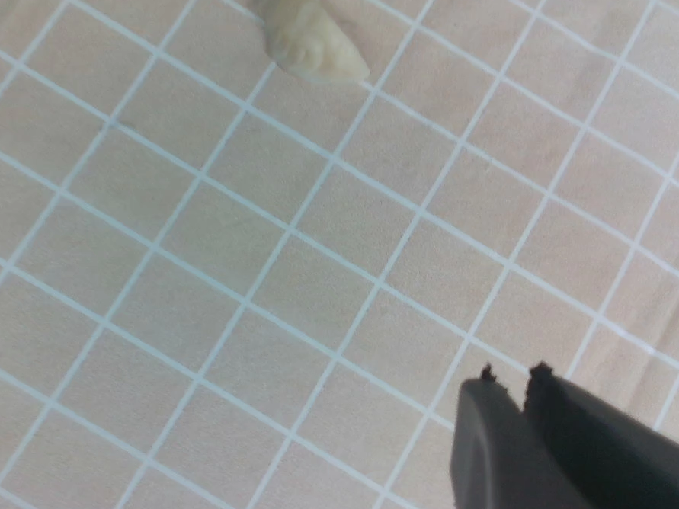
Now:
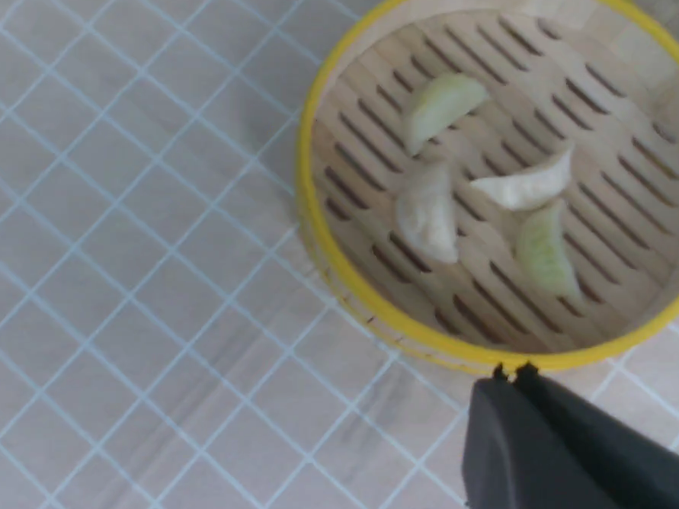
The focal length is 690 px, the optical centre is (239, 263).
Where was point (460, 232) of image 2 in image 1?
out of view
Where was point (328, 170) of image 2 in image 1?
out of view
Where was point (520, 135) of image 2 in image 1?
out of view
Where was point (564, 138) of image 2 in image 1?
out of view
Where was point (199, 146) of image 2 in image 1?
out of view
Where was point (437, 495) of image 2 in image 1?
[355, 1]
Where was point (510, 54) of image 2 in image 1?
out of view
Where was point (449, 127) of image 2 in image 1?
out of view
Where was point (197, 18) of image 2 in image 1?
out of view
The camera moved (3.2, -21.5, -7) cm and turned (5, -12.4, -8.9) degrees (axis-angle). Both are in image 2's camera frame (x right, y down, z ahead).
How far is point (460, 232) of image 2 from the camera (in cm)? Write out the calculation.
Same point in image 1: out of view, so can't triangulate
Depth ≈ 39.5 cm
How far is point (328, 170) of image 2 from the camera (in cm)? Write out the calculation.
Same point in image 1: out of view, so can't triangulate
Depth ≈ 41.2 cm
